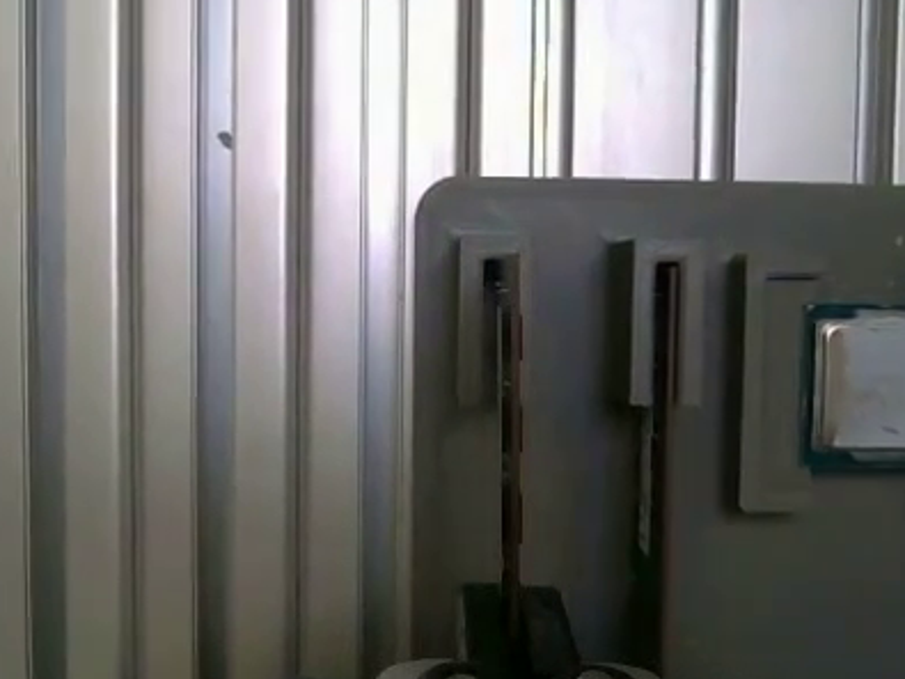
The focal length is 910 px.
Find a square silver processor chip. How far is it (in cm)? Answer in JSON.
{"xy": [883, 358], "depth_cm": 19.8}
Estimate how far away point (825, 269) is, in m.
0.203
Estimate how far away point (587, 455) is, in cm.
20.9
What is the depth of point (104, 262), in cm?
21.2
